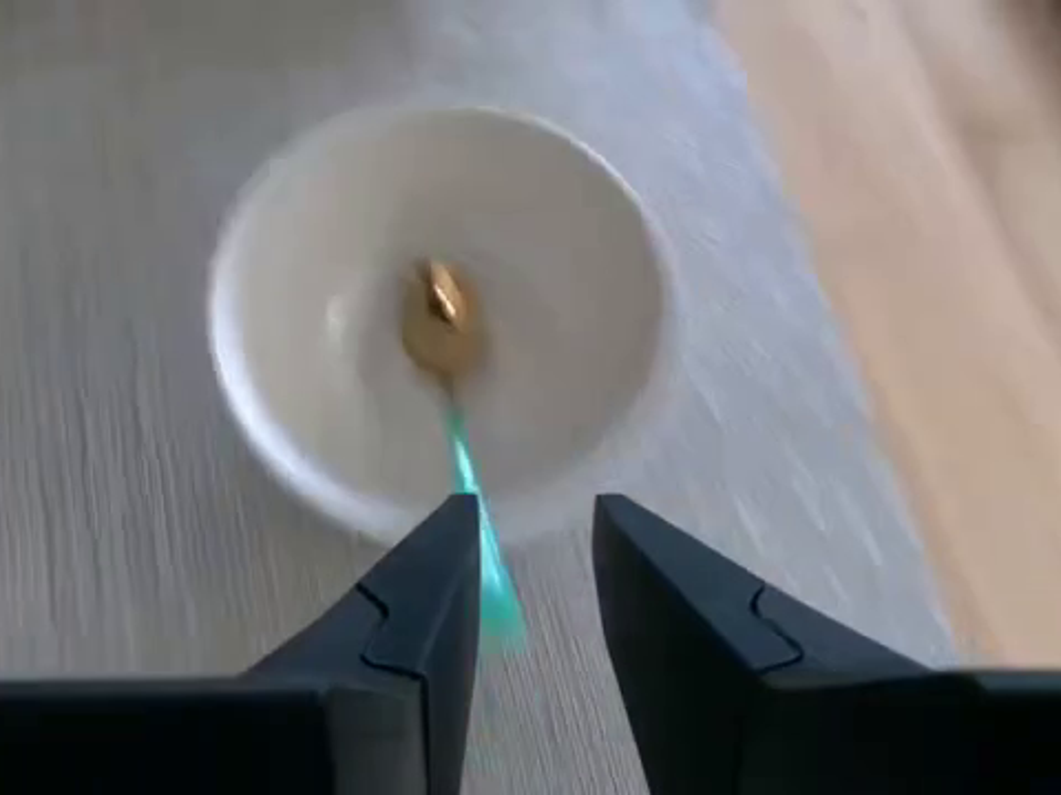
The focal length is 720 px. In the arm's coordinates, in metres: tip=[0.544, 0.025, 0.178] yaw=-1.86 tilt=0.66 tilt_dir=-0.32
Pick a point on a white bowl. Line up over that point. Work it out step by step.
White bowl: pixel (467, 186)
Where the gripper would land: (492, 585)
Gap right in the image ≈ -0.011 m
Gap up in the image ≈ 0.145 m
Image right, in the arm's axes = (cos(yaw), sin(yaw)) = (cos(-1.86), sin(-1.86)) = (-0.285, -0.958)
Image up, in the arm's axes = (-sin(yaw), cos(yaw)) = (0.958, -0.285)
Move = gap right · image right + gap up · image up = -0.011 · (-0.285, -0.958) + 0.145 · (0.958, -0.285) = (0.142, -0.031) m
Target = tip + move = (0.544, 0.025) + (0.142, -0.031) = (0.686, -0.006) m
Length of the move = √(0.142² + (-0.031)²) = 0.145 m
Lined up before moving (within 0.02 m)? 0.145 ≥ 0.02, so no
